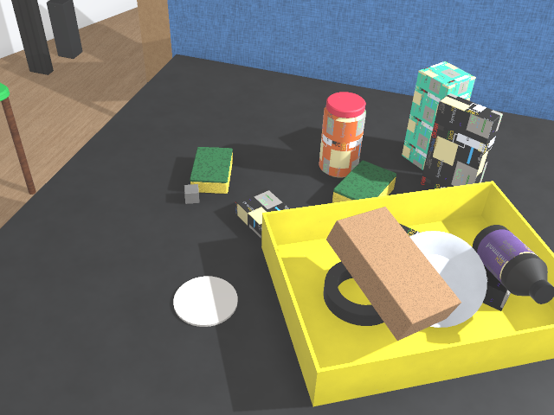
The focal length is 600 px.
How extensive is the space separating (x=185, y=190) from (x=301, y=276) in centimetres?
27.0

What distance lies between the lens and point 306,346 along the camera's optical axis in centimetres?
76.4

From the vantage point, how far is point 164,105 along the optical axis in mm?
1330

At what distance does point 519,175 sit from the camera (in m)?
1.170

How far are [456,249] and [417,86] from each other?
0.345m

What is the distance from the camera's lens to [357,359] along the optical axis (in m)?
0.830

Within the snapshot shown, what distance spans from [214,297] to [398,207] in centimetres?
34.1

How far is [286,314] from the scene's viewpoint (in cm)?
86.3

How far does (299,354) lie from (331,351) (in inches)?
2.01

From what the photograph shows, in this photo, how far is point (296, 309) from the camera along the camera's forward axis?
31.55 inches

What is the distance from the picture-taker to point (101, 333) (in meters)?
0.853

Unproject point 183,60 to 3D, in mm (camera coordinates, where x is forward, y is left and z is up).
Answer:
(1492, 230, 363)

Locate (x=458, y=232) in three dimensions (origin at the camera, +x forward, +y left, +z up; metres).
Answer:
(1.035, -0.309, -0.042)

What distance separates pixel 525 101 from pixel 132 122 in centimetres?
84.6

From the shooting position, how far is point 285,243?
99.7 cm

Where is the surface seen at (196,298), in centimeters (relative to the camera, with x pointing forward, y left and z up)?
(90.2, 12.0, -13.7)

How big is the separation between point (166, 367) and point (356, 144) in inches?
20.75

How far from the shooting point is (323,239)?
3.319 feet
